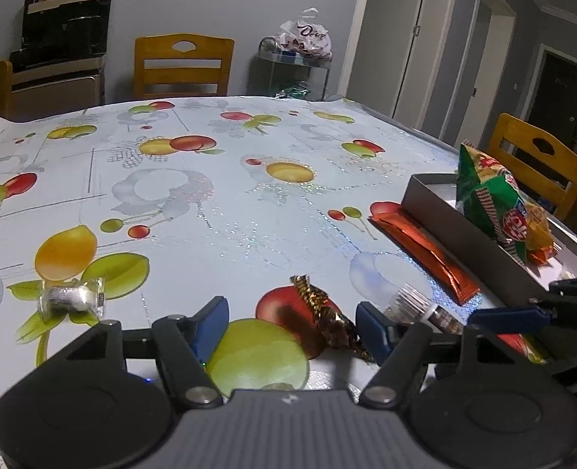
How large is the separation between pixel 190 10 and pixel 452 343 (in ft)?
4.938

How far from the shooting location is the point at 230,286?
0.190m

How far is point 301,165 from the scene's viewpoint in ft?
1.197

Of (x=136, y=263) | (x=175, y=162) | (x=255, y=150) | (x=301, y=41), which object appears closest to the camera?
(x=136, y=263)

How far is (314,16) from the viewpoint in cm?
114.5

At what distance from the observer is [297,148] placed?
41.2cm

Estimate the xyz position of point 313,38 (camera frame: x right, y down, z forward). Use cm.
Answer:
(11.4, -89.8, 118.5)

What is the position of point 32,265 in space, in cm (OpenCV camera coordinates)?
(-18.6, 2.3, 16.1)

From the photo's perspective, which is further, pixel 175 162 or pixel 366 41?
pixel 366 41

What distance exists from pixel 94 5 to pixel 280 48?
0.858 meters

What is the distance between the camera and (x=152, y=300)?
0.551ft

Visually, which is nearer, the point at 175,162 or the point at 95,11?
the point at 175,162

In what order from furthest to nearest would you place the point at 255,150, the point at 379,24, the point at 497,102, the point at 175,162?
the point at 497,102 → the point at 379,24 → the point at 255,150 → the point at 175,162

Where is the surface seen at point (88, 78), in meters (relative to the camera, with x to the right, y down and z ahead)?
(-0.670, -0.521, 0.753)

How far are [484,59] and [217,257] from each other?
3690 mm

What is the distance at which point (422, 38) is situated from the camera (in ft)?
6.275

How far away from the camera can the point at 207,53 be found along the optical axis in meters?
1.099

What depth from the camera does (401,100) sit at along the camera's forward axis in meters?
2.281

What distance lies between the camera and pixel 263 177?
32.3 centimetres

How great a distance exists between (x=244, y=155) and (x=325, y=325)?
0.858 feet

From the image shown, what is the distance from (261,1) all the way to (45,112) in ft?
3.594

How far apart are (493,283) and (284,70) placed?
1456 millimetres

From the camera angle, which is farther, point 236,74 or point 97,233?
point 236,74
